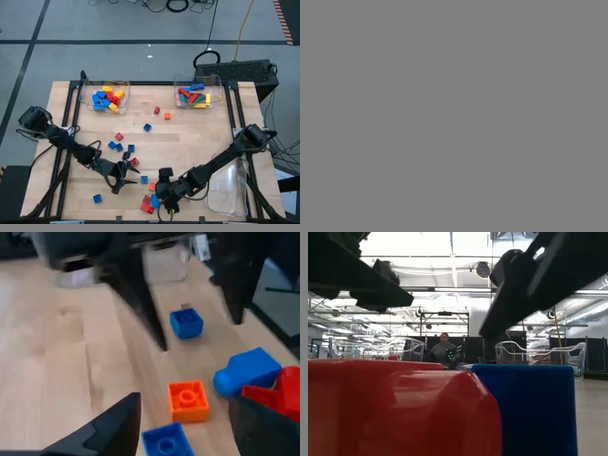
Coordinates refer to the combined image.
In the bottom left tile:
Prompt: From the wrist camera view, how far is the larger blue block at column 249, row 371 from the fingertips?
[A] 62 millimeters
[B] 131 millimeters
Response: [B]

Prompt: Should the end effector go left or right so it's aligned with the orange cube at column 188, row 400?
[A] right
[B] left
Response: [A]

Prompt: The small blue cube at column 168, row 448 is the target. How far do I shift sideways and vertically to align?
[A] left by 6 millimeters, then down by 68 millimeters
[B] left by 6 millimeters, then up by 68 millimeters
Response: [A]

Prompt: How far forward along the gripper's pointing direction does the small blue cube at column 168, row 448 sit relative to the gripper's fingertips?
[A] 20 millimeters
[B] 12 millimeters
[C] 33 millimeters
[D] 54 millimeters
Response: [D]

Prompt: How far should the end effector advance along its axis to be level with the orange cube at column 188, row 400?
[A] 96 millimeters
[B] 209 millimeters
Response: [A]

